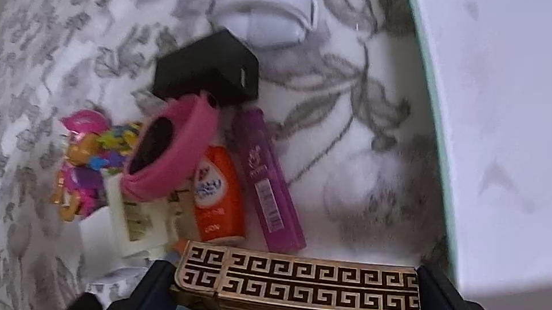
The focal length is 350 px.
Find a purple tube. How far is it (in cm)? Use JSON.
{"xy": [280, 226], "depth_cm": 16.9}
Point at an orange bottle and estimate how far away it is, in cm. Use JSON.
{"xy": [217, 193], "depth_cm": 17.7}
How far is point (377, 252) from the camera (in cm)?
15.9
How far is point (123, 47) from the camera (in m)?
0.268
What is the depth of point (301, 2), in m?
0.175
